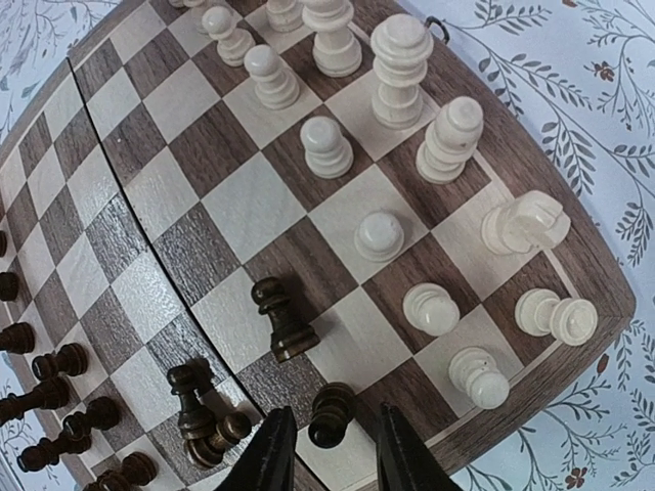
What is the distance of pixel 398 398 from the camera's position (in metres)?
0.112

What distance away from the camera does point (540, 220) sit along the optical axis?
7.6cm

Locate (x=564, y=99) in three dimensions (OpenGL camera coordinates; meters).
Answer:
(0.114, 0.069, -0.133)

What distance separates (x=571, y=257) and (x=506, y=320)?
35 millimetres

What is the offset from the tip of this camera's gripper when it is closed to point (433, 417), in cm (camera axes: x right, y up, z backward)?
(3.5, -1.0, -1.6)

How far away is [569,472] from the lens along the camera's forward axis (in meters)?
0.120

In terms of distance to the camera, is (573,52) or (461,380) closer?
(461,380)

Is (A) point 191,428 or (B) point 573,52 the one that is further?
(B) point 573,52

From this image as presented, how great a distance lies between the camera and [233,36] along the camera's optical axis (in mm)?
115

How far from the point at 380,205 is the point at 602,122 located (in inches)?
5.03

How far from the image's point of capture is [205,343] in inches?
4.82

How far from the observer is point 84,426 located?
0.108 meters

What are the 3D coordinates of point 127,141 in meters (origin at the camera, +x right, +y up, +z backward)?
(-0.090, 0.045, -0.134)

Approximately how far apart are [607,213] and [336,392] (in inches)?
5.66

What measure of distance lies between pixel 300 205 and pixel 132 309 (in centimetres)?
8.3

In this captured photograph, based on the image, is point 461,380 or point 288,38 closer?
point 461,380

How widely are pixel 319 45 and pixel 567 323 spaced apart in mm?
119

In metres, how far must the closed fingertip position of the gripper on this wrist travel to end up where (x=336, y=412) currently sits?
0.003

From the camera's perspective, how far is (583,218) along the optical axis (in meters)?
0.107

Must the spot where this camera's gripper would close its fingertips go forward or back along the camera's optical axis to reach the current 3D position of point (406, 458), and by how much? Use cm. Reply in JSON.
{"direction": "back", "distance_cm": 3.0}

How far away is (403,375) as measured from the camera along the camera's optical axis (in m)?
0.112

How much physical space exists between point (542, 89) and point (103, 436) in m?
0.272

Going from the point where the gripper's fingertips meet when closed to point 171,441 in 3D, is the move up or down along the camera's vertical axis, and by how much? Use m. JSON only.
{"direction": "down", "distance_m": 0.033}

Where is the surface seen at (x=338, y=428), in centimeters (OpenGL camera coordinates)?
(0.3, -5.2, -8.9)

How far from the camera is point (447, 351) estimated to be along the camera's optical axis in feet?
0.364
